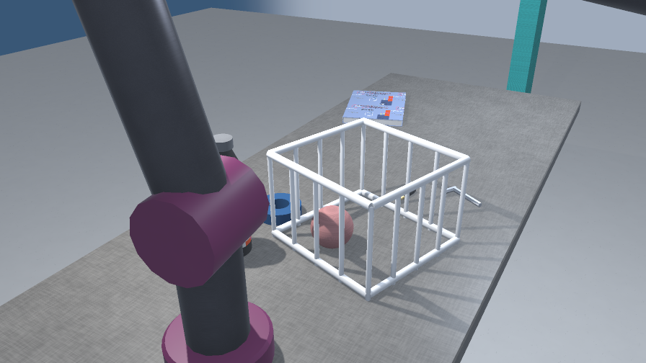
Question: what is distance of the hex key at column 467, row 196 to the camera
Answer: Around 0.878 m

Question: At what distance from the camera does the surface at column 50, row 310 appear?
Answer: Around 0.650 m

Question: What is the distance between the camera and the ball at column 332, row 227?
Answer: Around 0.724 m

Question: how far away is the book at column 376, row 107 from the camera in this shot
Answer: Around 1.241 m

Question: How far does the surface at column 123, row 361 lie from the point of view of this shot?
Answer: Around 0.576 m

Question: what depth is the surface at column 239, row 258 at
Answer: Around 0.508 m

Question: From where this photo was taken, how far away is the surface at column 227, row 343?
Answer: Around 0.533 m

